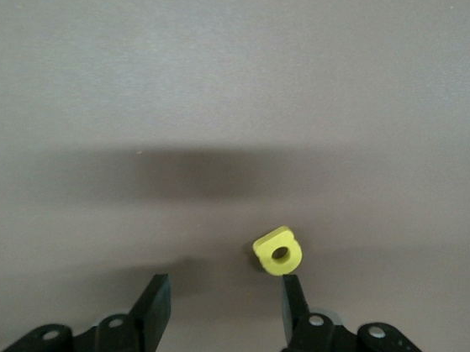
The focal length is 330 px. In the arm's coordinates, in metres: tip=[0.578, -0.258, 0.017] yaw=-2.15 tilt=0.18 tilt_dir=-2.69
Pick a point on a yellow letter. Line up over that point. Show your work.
Yellow letter: at (277, 249)
Going straight down, the gripper lands at: (220, 263)
Error right in the picture ≈ 0.034 m
Error up in the picture ≈ 0.006 m
Picture right, in the arm's axes = (cos(yaw), sin(yaw)) = (cos(-2.15), sin(-2.15)) = (-0.547, -0.837)
Picture up, in the arm's axes = (-sin(yaw), cos(yaw)) = (0.837, -0.547)
Move = error right * picture right + error up * picture up = 0.034 * (-0.547, -0.837) + 0.006 * (0.837, -0.547) = (-0.014, -0.032) m
Target = tip + move = (0.578, -0.258) + (-0.014, -0.032) = (0.564, -0.290) m
Length of the move = sqrt((-0.014)^2 + (-0.032)^2) = 0.035 m
Lined up before moving (within 0.02 m)? 0.035 >= 0.02, so no
